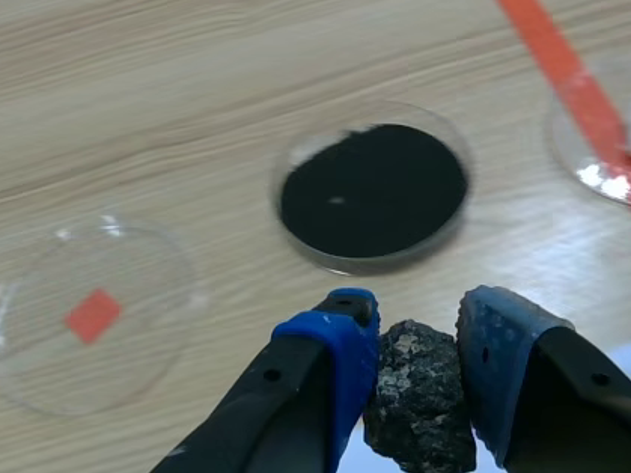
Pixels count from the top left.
Looking at the picture, what's the actual width of the empty petri dish at 94,315? In inches, please.
Answer: The estimated width of the empty petri dish at 94,315 is 3.6 inches.
If you measured straight from the dark rough mineral at 420,402 to the empty petri dish at 94,315 with a ruler, what would you get? In inches, please.
Answer: The distance separating the dark rough mineral at 420,402 and the empty petri dish at 94,315 is roughly 6.8 inches.
